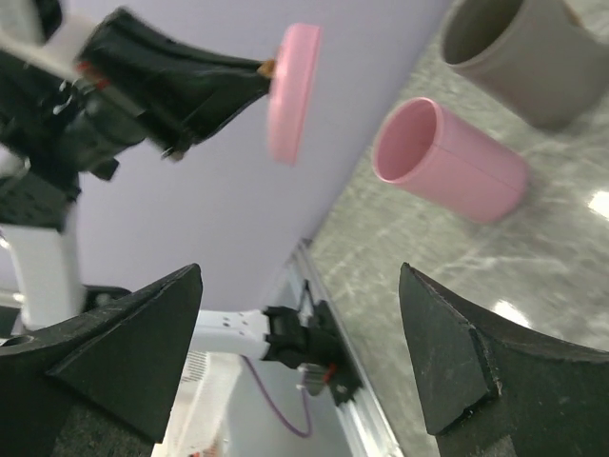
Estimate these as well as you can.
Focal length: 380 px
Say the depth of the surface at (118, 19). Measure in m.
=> ~0.262 meters.
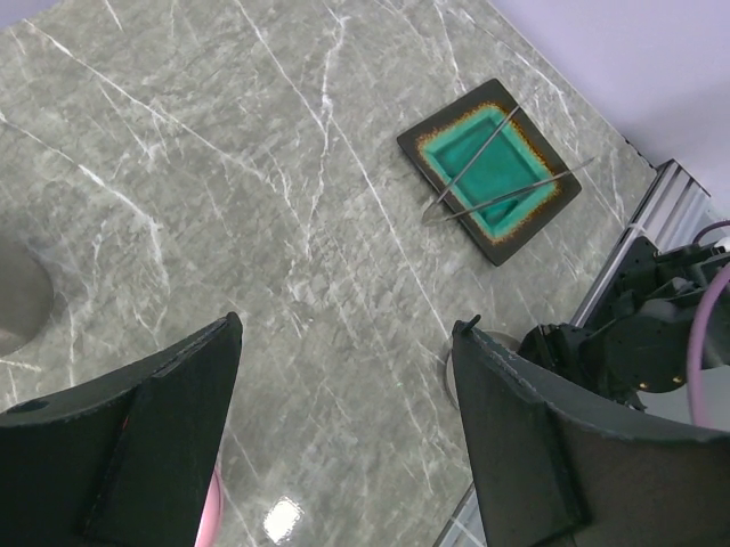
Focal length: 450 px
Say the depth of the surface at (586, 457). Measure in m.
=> ~0.060 meters.
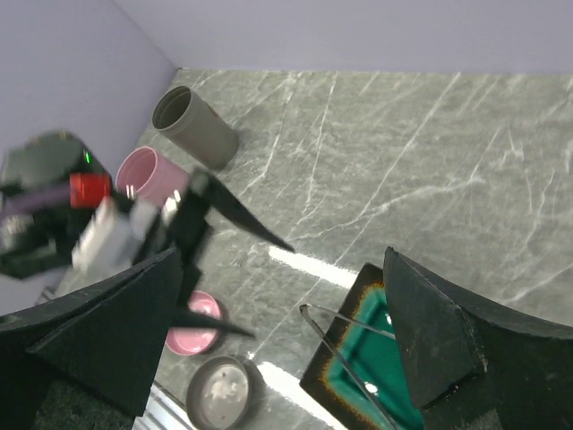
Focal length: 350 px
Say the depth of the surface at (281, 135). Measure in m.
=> ~0.737 meters.
